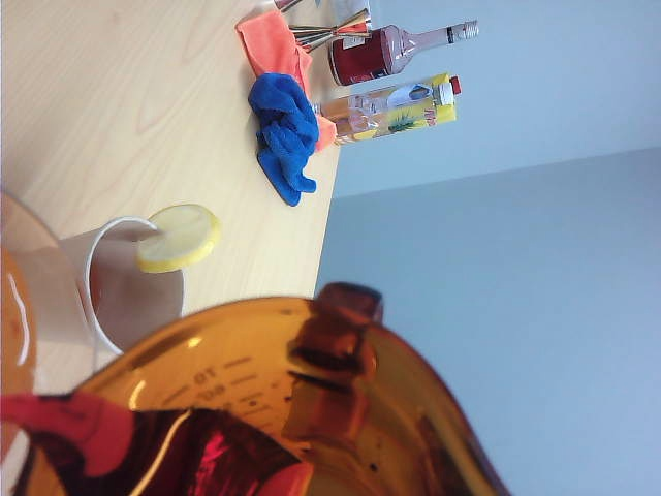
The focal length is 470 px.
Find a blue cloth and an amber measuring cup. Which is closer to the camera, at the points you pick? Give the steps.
Blue cloth: at (287, 134), depth ≈ 59.1 cm
Amber measuring cup: at (308, 371), depth ≈ 8.2 cm
Comparison: 8.2 < 59.1
Answer: amber measuring cup
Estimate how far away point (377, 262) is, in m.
2.214
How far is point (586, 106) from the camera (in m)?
1.999
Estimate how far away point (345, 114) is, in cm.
81.3
